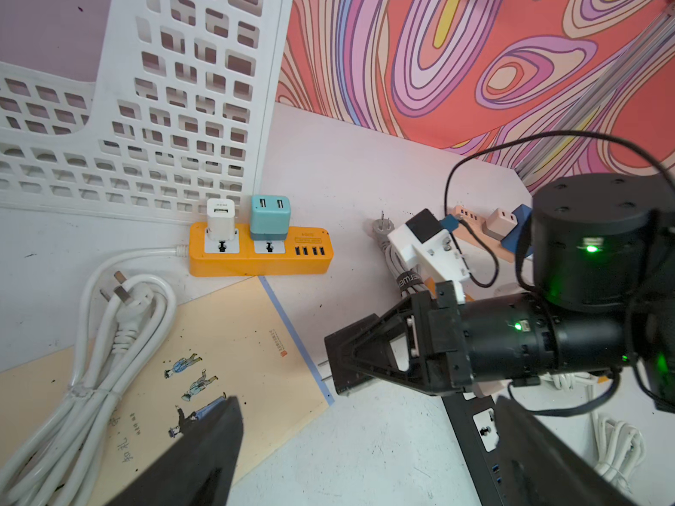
Is the cream book located at (236, 330) positioned less than 10 centimetres from the arm's fingertips?

no

How far left or right of the fingertips is the white charger located at (220, 218) in cm? Tell me briefly.

Roughly 14.7 centimetres left for the white charger located at (220, 218).

Estimate the left/right move needed to align the gripper with the teal charger located at (269, 216). Give it in cm. Tell me briefly.

About 10.3 centimetres left.

Please say if the orange power strip located at (258, 261) is on the left or right of the tool. Tell me briefly.

Left, no doubt.

What's the camera's distance to the teal charger located at (269, 216) in cm? Tell me briefly.

31.0 centimetres or so.

How far forward of the tool tip is the white charger located at (220, 218), along the tool axis in cm? Tell me briefly.

21.6 centimetres ahead.

